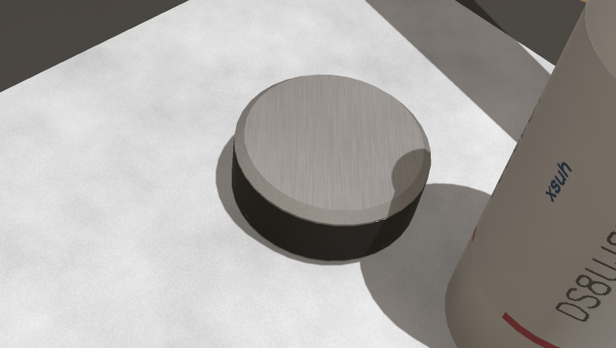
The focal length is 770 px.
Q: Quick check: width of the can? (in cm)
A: 8.1 centimetres.
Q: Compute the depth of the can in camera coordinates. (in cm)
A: 31.6 centimetres.
